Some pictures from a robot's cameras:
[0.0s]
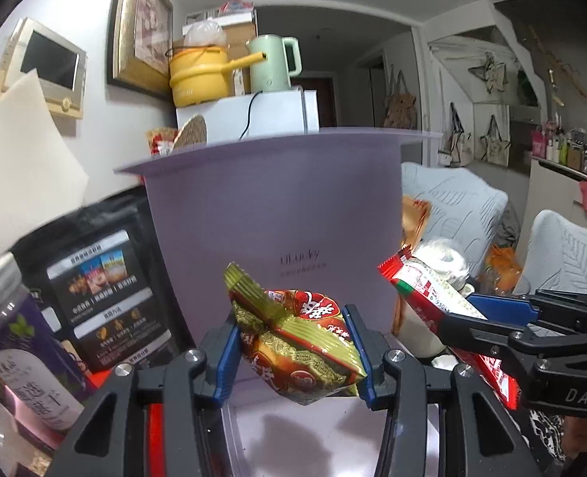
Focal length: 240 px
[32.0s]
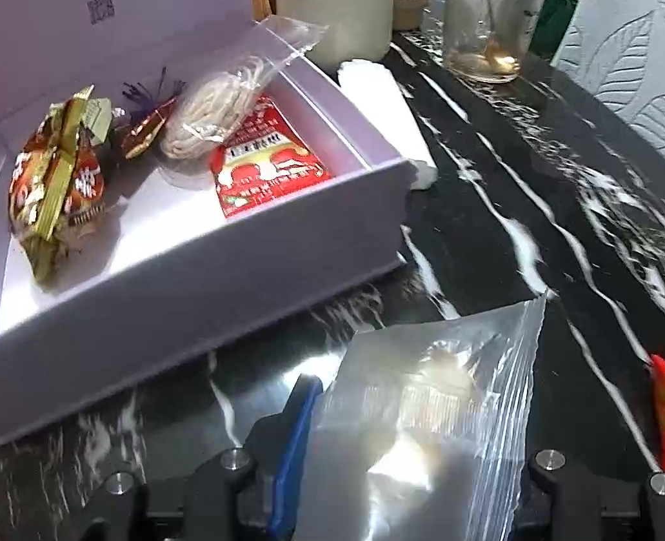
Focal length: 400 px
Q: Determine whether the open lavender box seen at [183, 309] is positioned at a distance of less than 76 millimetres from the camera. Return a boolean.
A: false
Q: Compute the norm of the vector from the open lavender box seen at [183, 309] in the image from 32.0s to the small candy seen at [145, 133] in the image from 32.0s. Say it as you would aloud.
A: one hundred thirty-nine millimetres
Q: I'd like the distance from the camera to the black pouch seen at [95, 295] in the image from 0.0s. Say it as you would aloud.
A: one hundred forty-eight millimetres
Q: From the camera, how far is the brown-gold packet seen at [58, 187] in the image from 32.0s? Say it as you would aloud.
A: one hundred forty-six millimetres
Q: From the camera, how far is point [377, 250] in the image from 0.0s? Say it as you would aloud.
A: two hundred twenty-seven millimetres
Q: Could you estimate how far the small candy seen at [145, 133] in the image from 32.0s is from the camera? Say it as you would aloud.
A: two hundred twelve millimetres
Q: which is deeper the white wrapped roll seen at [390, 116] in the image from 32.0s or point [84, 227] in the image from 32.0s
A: the white wrapped roll seen at [390, 116] in the image from 32.0s
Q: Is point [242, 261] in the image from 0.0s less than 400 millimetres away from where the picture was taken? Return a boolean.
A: true
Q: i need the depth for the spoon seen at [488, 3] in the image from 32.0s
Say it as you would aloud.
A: two hundred thirty-six millimetres
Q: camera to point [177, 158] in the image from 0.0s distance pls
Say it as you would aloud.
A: one hundred twenty-eight millimetres
